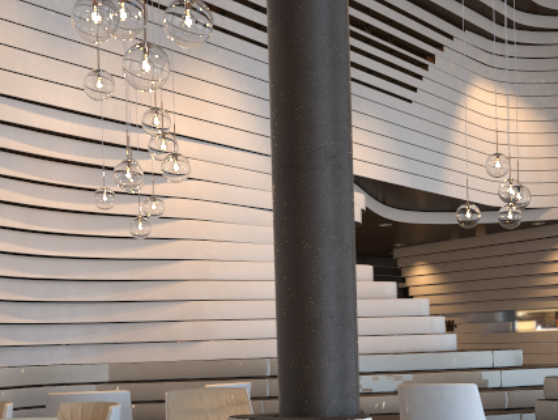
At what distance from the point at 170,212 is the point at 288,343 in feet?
16.9

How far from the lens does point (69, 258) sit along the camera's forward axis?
9856mm

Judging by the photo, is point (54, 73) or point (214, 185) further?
point (214, 185)

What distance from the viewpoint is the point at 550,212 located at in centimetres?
1688

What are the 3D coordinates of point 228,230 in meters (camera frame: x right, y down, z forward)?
(-0.47, 0.20, 10.69)

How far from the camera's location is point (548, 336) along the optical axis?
1827 cm

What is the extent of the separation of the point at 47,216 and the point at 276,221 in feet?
14.6

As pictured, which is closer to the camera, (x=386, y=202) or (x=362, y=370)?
(x=362, y=370)

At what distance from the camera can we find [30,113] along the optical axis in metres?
8.78

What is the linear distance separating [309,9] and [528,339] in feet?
46.7

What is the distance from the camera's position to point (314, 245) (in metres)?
5.15

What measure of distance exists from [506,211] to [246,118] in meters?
3.82

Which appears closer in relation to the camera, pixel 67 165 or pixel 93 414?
pixel 93 414

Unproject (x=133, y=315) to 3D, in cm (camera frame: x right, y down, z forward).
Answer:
(-127, 93, 1010)

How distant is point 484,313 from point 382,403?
10078 mm

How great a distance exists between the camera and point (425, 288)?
20.8 m

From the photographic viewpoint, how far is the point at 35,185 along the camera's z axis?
359 inches

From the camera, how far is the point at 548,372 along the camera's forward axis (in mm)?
10769

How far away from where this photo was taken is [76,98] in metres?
9.16

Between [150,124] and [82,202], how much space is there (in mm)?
3035

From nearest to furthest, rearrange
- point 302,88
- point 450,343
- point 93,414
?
point 302,88
point 93,414
point 450,343

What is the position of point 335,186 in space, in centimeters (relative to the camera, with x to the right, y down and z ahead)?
(25, -10, 520)

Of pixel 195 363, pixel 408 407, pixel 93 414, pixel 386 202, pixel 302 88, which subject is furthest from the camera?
pixel 386 202
